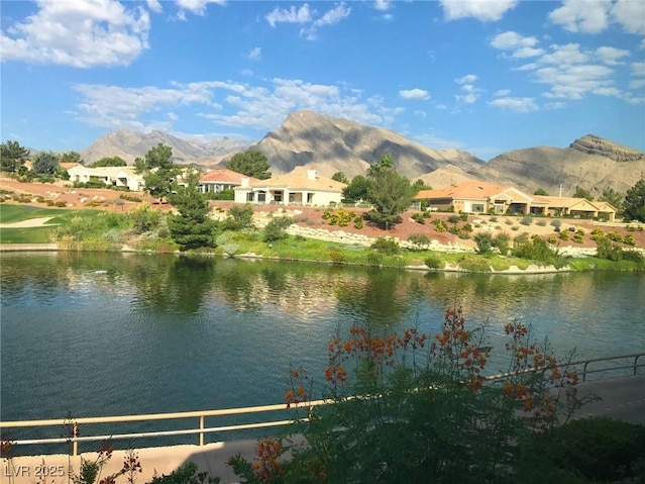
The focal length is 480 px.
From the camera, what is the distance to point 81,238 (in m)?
57.5

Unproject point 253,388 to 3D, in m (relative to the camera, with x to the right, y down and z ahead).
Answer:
(-2.56, 5.46, 17.80)

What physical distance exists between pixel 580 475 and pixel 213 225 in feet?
179

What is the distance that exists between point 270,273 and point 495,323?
22828 mm

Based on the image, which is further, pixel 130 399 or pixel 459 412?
pixel 130 399

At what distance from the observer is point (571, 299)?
122 ft

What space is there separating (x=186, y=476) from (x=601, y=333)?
2712 cm

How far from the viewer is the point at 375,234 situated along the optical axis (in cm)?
6131

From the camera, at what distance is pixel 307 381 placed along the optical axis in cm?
1770

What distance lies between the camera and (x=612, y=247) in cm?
6137

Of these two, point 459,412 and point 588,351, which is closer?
point 459,412

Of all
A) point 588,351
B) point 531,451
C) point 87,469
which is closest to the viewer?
point 531,451

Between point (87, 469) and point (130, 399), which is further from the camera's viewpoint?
point (130, 399)

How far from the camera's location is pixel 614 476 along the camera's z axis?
24.8ft

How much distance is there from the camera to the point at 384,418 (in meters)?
5.75

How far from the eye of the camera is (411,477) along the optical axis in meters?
5.03

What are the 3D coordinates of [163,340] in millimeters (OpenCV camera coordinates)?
(-7773, 4774, 23258)

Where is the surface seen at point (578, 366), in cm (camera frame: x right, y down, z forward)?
(1060, 513, 1971)

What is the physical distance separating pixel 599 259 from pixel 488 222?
47.0 ft

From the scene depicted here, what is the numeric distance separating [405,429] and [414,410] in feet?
1.11

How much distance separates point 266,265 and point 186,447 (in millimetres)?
41189

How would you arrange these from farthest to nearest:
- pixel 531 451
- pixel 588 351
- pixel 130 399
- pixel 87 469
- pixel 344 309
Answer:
pixel 344 309 > pixel 588 351 > pixel 130 399 > pixel 87 469 > pixel 531 451

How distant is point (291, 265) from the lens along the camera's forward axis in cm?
5150
